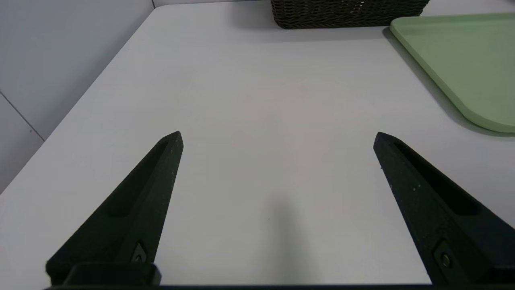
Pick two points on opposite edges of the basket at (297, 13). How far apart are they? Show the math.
Actual size ≈ 24.0 cm
Edges: (273, 14), (419, 14)
Apparent size = 419 − 273 = 146 px
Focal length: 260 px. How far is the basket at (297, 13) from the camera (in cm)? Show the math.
Distance from the camera = focal length × actual size ÷ apparent size = 260 × 24.0 ÷ 146 = 42.7 cm
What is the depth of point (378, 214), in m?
0.192
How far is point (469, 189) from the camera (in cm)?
20.3
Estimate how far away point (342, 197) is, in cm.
20.4
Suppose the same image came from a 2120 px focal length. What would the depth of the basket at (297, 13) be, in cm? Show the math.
Distance from the camera = focal length × actual size ÷ apparent size = 2120 × 24.0 ÷ 146 = 348.5 cm
